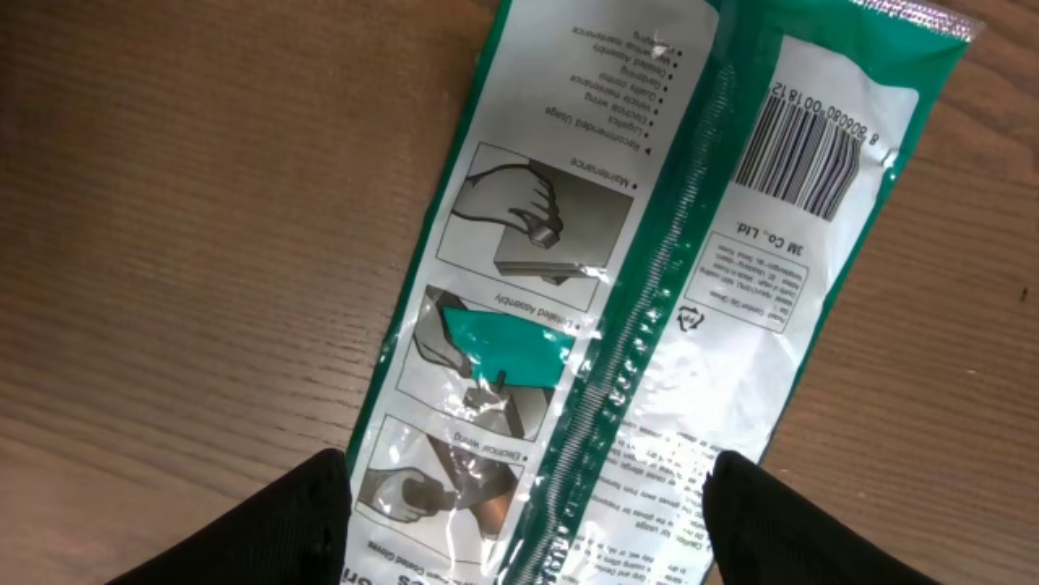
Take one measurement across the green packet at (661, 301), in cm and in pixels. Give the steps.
True span ~ 12.9 cm
Edges: (426, 222), (809, 351)
Apparent span = sqrt((809 - 426)**2 + (351 - 222)**2) = 404 px
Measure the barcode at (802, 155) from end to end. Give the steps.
True span ~ 2.8 cm
Edges: (784, 200), (821, 112)
Apparent span = sqrt((821 - 784)**2 + (200 - 112)**2) = 95 px
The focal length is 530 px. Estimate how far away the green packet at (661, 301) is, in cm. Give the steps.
Distance = focal length * true span / apparent span = 530 * 12.9 / 404 = 16.9 cm
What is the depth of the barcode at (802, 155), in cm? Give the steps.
Distance = focal length * true span / apparent span = 530 * 2.8 / 95 = 15.6 cm
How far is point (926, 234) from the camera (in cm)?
17.9
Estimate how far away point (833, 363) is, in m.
0.185
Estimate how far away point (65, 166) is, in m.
0.174
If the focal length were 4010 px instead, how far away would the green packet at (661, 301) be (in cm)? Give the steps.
Distance = focal length * true span / apparent span = 4010 * 12.9 / 404 = 128.0 cm
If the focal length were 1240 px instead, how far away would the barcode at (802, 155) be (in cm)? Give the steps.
Distance = focal length * true span / apparent span = 1240 * 2.8 / 95 = 36.5 cm
